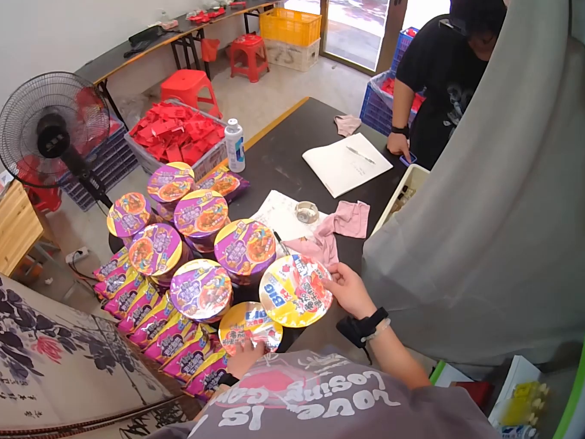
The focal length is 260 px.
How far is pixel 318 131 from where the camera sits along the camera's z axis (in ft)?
3.39

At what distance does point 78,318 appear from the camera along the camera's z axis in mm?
678

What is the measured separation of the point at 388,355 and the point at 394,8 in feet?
8.85

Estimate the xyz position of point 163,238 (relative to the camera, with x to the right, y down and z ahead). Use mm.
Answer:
(-294, 46, 552)

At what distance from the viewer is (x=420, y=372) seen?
376mm

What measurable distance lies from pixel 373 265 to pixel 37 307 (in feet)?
3.43

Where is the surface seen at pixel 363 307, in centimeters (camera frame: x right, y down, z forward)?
(13.1, 15.8, 44.6)

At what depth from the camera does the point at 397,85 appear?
0.89m

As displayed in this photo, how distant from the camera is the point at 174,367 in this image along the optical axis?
50.8 centimetres

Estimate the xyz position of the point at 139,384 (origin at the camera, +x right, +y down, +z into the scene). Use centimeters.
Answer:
(-52.2, 61.8, 70.1)

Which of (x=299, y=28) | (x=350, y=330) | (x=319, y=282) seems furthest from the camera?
(x=299, y=28)

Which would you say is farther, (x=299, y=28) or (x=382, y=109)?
(x=299, y=28)

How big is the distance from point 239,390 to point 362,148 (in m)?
0.94

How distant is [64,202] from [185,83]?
4.391 feet

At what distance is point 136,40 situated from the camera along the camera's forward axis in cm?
152.1

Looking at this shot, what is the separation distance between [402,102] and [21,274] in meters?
2.25

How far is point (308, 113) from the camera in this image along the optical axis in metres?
1.09

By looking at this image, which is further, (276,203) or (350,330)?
(276,203)

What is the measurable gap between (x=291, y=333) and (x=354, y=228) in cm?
38.2

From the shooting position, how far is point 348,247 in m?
0.82

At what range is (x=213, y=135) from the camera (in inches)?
55.64

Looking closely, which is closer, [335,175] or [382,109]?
[335,175]

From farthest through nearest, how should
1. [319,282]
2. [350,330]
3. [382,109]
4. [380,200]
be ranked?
[382,109]
[380,200]
[319,282]
[350,330]
